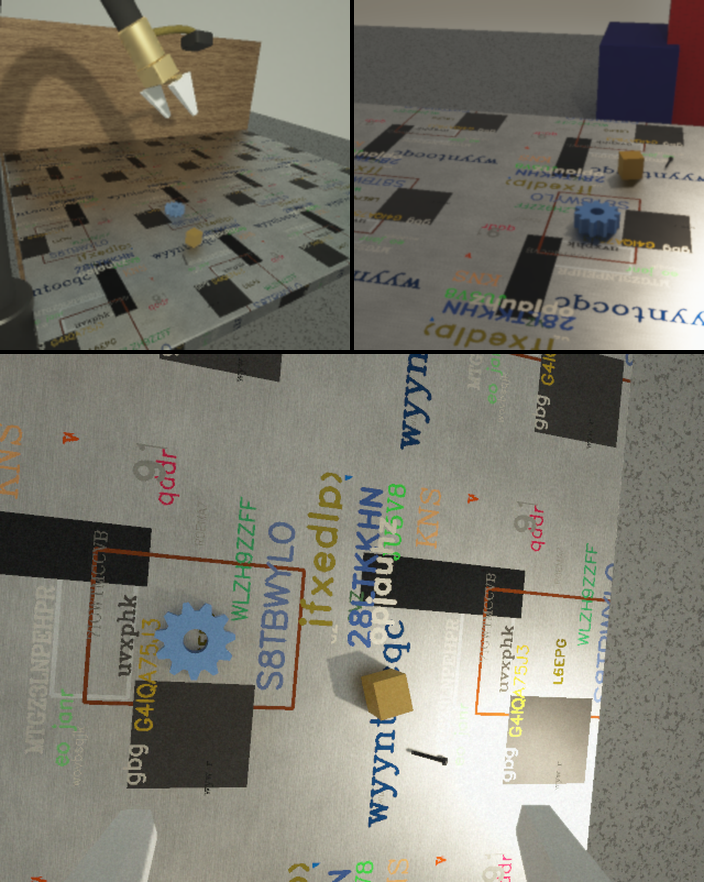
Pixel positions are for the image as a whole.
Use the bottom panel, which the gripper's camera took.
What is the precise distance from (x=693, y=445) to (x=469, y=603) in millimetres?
1415

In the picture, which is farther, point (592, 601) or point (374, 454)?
point (592, 601)

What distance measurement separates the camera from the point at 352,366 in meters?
0.35

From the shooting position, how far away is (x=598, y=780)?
56.08 inches

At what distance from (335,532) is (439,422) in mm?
102

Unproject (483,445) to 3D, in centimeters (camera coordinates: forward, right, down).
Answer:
(38.0, 8.8, -11.6)

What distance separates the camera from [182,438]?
326 mm

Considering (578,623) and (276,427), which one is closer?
(276,427)

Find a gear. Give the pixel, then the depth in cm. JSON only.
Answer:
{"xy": [199, 656], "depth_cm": 31.8}

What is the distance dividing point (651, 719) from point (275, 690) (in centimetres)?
140.4

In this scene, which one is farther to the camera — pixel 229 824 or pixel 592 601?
pixel 592 601

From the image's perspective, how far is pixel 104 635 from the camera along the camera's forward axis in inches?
12.53

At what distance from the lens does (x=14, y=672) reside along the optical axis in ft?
1.01

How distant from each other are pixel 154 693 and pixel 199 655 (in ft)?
0.12

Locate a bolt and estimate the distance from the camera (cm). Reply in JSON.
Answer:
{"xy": [436, 759], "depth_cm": 37.6}

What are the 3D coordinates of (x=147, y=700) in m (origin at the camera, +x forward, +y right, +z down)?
(0.326, -0.119, 0.047)

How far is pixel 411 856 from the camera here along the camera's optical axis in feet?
1.24

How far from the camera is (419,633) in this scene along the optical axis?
0.37 meters

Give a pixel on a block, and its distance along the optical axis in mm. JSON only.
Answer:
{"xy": [387, 694], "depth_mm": 341}

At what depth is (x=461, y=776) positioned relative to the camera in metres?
0.39
